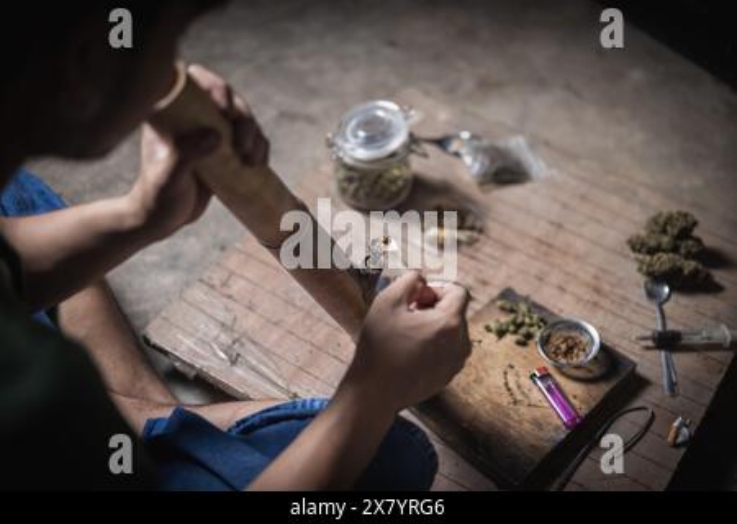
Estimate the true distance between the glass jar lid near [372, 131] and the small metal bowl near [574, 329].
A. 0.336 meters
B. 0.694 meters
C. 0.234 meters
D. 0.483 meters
A. 0.336 meters
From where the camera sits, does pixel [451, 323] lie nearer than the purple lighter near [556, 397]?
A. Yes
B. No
A. Yes
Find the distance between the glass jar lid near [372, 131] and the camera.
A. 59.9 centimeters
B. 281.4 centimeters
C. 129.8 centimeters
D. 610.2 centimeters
C. 129.8 centimeters
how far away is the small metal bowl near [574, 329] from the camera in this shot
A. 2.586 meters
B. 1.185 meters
B. 1.185 meters
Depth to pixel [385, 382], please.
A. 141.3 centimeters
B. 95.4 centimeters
B. 95.4 centimeters
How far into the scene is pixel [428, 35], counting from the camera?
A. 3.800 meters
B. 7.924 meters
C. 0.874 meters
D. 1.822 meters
D. 1.822 meters
